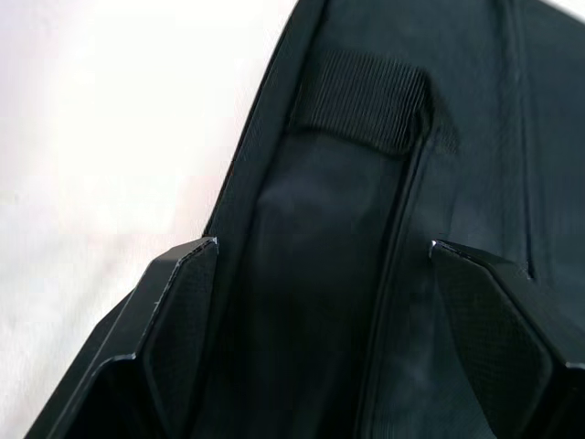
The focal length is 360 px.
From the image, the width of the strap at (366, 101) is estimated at 40 mm.
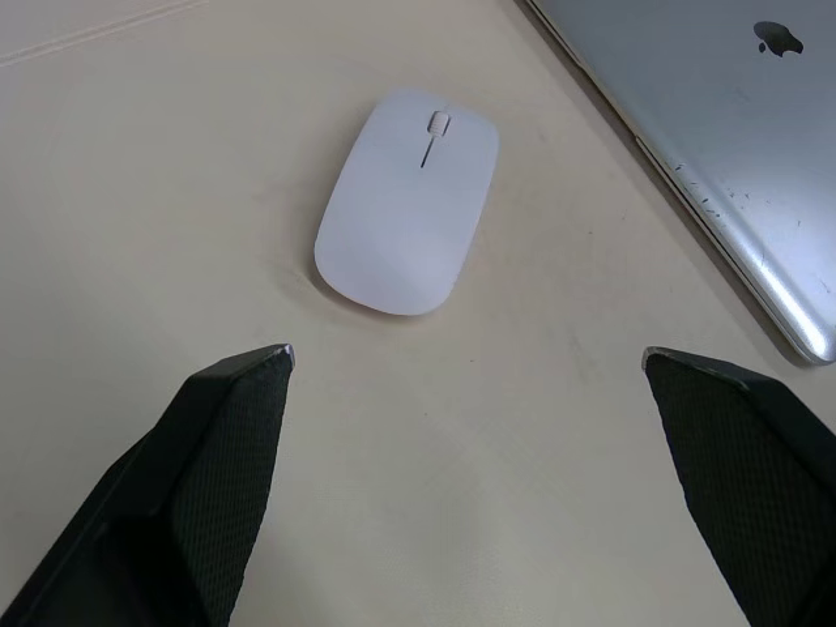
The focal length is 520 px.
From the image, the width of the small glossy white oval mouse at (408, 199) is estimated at 55 mm.
